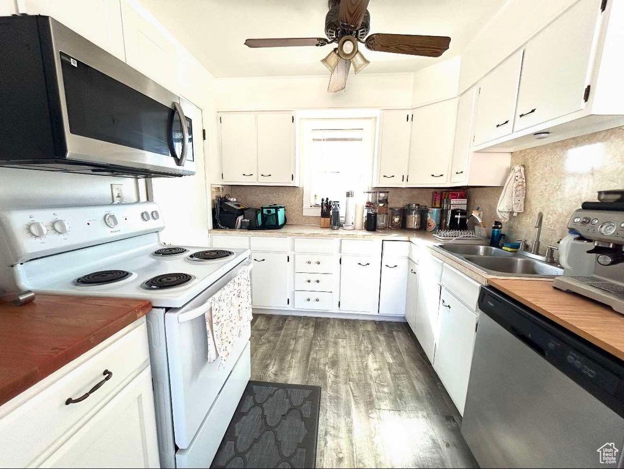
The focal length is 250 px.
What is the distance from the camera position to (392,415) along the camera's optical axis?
4.71ft

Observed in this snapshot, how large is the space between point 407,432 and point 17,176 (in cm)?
210

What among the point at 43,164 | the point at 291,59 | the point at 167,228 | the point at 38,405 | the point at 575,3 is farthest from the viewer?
the point at 291,59

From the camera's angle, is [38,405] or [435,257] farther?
[435,257]

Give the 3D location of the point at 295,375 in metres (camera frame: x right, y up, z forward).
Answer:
(-0.12, -0.99, 1.74)

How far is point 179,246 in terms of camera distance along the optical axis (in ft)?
5.25

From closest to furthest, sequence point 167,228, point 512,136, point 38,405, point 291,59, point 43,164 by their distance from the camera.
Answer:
point 38,405
point 43,164
point 512,136
point 167,228
point 291,59

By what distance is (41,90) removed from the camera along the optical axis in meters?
0.70

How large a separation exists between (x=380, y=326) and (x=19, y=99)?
2.62 meters

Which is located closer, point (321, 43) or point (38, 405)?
point (38, 405)

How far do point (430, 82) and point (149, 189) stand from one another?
96.8 inches

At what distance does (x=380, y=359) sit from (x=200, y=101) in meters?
2.70

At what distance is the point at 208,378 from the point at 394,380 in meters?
1.25

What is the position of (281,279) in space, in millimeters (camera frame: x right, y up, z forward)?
(-305, -449, 2486)

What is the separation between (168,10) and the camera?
5.18 feet

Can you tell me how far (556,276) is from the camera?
112 centimetres

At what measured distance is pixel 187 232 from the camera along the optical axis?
6.74ft

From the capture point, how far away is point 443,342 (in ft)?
5.25

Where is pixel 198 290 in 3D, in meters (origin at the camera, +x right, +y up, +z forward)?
(-0.44, -0.22, 0.96)

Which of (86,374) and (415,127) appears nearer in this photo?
(86,374)

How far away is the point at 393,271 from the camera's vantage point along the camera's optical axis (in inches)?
92.9

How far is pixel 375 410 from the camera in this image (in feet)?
4.81

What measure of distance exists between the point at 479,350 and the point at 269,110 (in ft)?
8.43
